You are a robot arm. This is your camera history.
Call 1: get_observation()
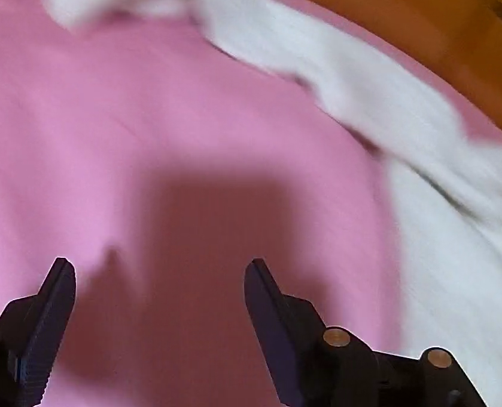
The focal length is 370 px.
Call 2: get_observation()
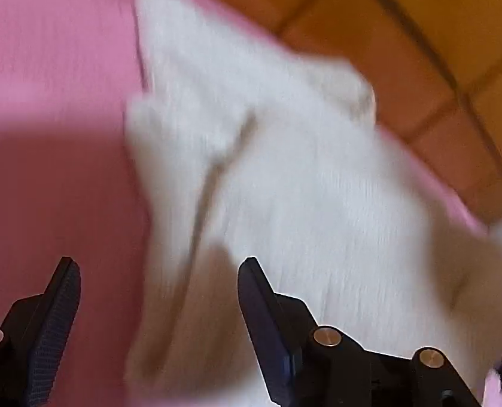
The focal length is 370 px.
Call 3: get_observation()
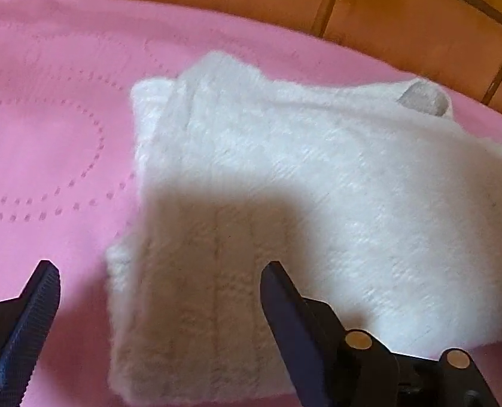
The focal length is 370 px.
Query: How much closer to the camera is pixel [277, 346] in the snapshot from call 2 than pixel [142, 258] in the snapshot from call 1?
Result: 69mm
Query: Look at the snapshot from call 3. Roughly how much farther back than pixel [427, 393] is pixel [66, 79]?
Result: 189mm
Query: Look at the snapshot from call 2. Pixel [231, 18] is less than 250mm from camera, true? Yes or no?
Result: No
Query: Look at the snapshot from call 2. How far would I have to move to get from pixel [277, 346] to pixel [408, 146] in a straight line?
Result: 745mm
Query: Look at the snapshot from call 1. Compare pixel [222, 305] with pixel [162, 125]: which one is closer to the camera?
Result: Pixel [222, 305]
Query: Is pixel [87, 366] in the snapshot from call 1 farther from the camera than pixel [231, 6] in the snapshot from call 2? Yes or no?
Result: No
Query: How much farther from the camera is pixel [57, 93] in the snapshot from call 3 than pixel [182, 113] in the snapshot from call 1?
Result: 49mm
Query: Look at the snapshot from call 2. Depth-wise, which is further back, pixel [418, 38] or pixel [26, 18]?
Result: Pixel [418, 38]
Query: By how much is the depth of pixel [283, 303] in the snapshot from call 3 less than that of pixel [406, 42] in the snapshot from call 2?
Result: 425mm
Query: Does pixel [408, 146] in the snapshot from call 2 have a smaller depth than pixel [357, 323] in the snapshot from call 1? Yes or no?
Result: No
